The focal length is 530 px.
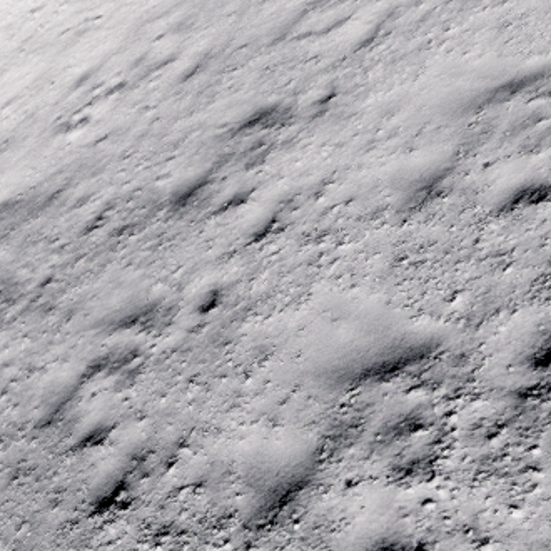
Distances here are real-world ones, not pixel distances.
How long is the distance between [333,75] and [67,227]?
5.68m

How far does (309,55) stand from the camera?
10.2 meters

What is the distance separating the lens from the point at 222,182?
9075mm

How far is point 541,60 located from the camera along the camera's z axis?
7447 millimetres

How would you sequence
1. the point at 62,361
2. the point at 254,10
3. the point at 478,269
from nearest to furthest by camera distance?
the point at 478,269, the point at 62,361, the point at 254,10

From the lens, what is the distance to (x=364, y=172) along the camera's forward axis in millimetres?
7577

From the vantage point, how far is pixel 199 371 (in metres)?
6.54

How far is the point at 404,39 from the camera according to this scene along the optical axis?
9175mm

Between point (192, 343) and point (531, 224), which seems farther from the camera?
point (192, 343)

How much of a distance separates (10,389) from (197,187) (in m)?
4.55

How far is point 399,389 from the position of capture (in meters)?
5.16

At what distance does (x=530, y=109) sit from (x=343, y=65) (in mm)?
3529

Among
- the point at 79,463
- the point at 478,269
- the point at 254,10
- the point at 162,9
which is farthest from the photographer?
the point at 162,9

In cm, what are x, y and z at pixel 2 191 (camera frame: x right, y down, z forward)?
(-675, -200, 1335)

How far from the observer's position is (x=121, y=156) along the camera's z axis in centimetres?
1139

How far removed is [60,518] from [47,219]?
7037 millimetres

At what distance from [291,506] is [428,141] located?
5.02 m

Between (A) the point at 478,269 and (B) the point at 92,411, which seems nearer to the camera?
(A) the point at 478,269

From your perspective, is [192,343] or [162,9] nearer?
[192,343]

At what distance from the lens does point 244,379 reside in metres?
6.10

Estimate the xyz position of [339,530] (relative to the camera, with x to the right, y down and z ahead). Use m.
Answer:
(0.57, 2.26, 4.47)

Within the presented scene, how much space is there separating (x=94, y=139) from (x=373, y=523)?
1082 cm

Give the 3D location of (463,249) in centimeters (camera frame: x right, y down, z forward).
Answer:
(202, -24, 599)
